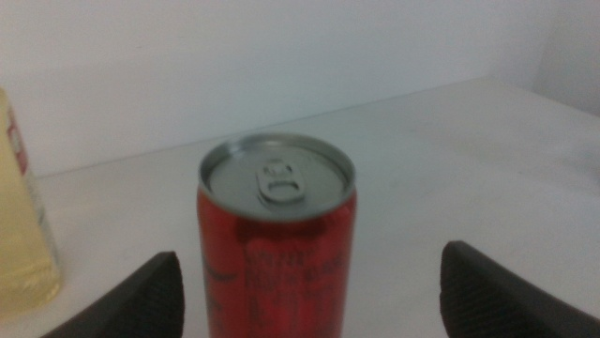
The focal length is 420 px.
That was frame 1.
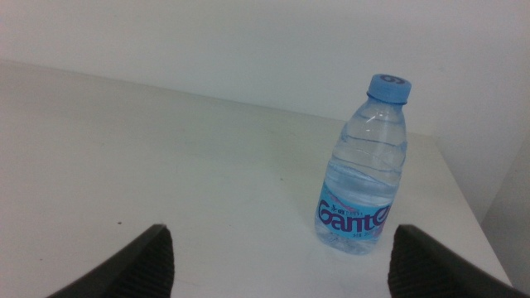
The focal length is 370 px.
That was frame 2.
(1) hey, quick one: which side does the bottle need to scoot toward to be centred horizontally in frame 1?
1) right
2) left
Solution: 1)
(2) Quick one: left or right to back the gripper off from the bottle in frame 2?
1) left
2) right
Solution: 1)
